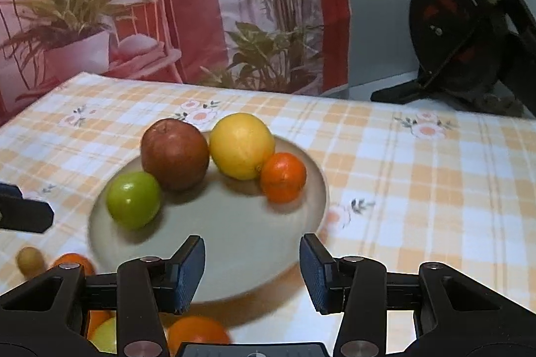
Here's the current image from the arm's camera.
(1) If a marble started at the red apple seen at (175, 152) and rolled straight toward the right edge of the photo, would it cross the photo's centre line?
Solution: yes
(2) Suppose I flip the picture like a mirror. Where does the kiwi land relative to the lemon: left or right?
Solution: right
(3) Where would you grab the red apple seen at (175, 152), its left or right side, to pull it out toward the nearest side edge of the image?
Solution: left
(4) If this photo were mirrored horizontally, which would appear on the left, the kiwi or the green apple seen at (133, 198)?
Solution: the green apple
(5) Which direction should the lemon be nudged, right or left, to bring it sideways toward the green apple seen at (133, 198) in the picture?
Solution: left
